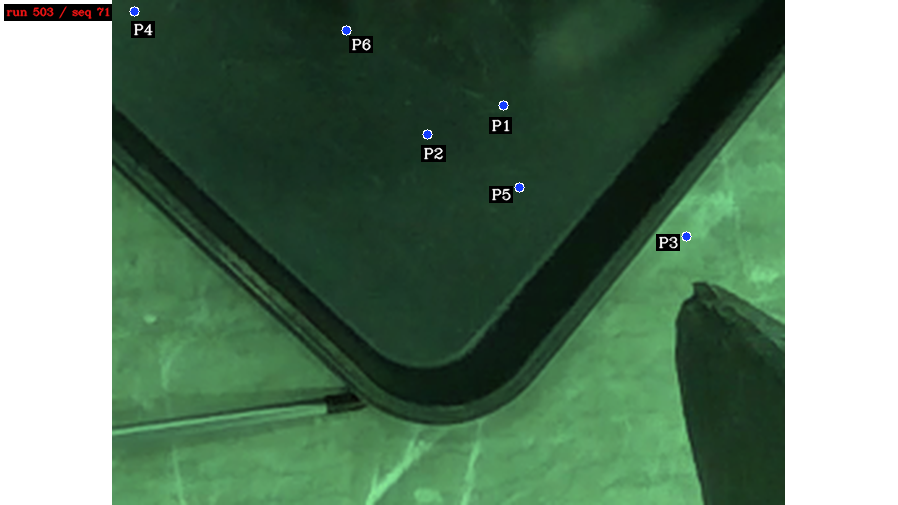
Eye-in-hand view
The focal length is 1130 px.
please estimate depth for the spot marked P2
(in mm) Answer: Roughly 362 mm.
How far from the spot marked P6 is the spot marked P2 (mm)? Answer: Roughly 42 mm.
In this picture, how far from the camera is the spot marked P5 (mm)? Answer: Roughly 370 mm.
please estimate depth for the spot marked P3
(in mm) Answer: Roughly 388 mm.
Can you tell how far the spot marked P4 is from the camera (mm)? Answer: Roughly 337 mm.
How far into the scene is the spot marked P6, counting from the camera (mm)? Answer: Roughly 356 mm.
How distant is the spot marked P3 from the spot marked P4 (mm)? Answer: Roughly 196 mm.
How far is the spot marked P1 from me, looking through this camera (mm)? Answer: Roughly 370 mm.
